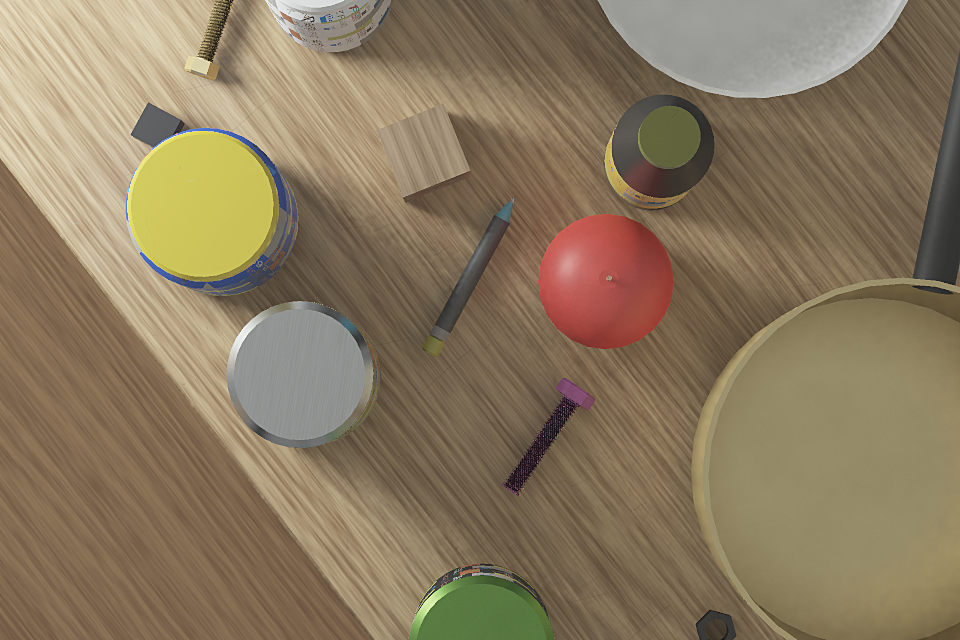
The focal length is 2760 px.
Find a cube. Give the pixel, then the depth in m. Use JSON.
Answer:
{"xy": [156, 126], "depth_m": 1.479}

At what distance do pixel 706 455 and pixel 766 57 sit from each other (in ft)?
0.781

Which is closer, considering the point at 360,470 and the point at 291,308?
the point at 291,308

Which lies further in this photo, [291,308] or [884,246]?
[884,246]

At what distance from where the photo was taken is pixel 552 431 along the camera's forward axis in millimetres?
1481

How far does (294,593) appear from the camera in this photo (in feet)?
7.389

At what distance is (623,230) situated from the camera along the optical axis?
144.1 centimetres

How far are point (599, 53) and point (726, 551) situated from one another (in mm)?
279

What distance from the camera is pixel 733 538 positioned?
148.8cm

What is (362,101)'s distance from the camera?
1499 millimetres

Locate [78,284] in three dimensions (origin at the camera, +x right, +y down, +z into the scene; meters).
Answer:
(-0.329, -0.029, 2.260)

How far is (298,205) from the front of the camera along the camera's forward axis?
1.498 meters

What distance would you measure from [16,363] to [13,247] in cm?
9.5

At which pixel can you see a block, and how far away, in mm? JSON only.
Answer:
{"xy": [424, 153], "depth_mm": 1460}

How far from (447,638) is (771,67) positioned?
35.6 cm

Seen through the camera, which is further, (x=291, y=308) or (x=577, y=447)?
(x=577, y=447)

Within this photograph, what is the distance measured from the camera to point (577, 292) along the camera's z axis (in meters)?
1.433

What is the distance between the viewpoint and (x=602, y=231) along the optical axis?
143.9cm

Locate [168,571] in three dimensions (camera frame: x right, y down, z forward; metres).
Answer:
(-0.255, 0.206, 2.253)
